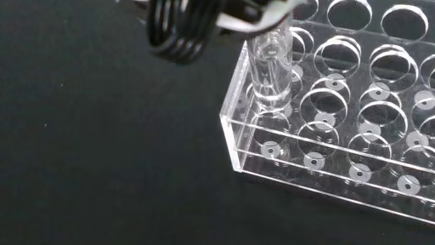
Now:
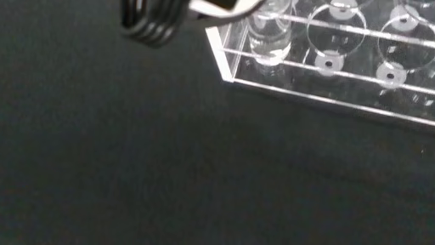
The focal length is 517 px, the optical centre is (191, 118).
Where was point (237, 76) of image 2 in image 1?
[244, 167]
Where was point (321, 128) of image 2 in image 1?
[308, 211]
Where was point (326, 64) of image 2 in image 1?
[312, 162]
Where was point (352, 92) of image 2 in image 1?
[331, 185]
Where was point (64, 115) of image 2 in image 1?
[109, 195]
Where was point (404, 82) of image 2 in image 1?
[369, 180]
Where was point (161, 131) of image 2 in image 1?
[185, 210]
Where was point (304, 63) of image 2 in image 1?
[295, 162]
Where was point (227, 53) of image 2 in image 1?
[238, 154]
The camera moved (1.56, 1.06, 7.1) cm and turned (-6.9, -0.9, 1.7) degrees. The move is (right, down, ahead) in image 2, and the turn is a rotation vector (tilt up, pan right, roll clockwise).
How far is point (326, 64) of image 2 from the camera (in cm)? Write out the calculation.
Match in image 1: (312, 162)
Lens distortion: small
Without the rotation = (312, 162) rotated by (6.9, 0.9, -1.7) degrees = (321, 96)
Shift in y = 96 - 64 = 32 px
Pixels from centre = 96 - 118 = -22 px
Depth = (focal length * move down - pixels from centre * move ahead) / shift = (517 * 1.06 - (-22) * 7.1) / 32 = (548.02 - (-156.2)) / 32 = 704.22 / 32 = 22.0 cm
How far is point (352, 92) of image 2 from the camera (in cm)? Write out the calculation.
Match in image 1: (331, 185)
Lens distortion: small
Without the rotation = (331, 185) rotated by (6.9, 0.9, -1.7) degrees = (340, 118)
Shift in y = 118 - 92 = 26 px
Pixels from centre = 118 - 118 = 0 px
Depth = (focal length * move down - pixels from centre * move ahead) / shift = (517 * 1.06 - 0 * 7.1) / 26 = (548.02 - 0) / 26 = 548.02 / 26 = 21.1 cm
